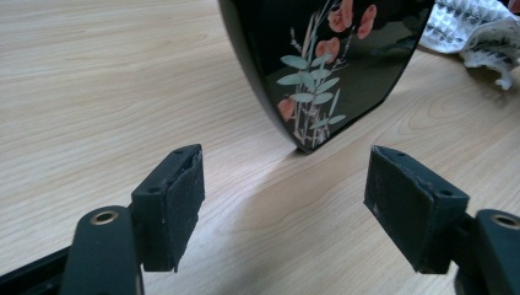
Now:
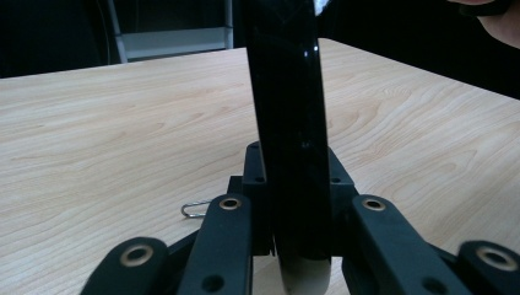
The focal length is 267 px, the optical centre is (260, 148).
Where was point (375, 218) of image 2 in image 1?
on the gripper
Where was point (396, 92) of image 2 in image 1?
hidden
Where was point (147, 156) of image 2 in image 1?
[199, 62]
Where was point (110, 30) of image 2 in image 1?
out of view
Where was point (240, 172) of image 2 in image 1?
hidden
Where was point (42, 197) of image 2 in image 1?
[108, 91]
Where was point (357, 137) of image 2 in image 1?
hidden
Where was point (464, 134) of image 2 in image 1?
hidden
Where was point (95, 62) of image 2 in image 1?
out of view
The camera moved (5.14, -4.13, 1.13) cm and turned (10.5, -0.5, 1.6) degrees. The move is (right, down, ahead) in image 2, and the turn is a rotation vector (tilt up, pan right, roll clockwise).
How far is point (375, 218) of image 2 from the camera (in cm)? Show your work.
Match in image 1: it moves with the camera, so can't triangulate
Estimated depth: about 6.8 cm
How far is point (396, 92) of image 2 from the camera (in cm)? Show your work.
Match in image 1: hidden, so can't triangulate
Estimated depth: about 42.8 cm
